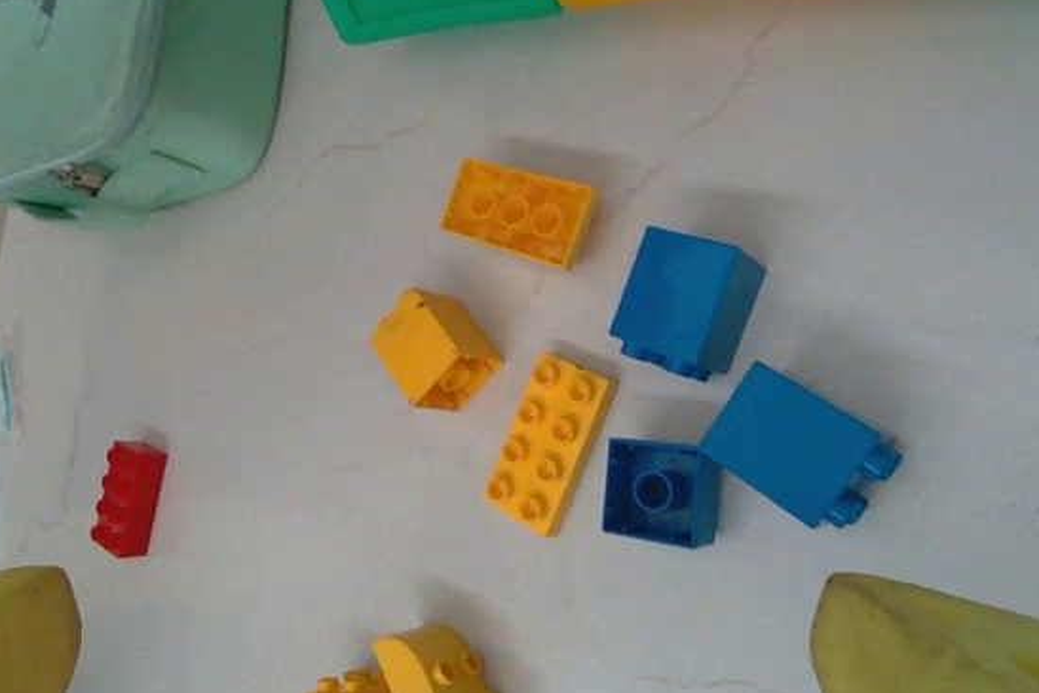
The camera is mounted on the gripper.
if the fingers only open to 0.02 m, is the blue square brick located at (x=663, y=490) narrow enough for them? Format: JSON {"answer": false}
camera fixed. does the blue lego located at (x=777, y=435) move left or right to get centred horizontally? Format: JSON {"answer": "left"}
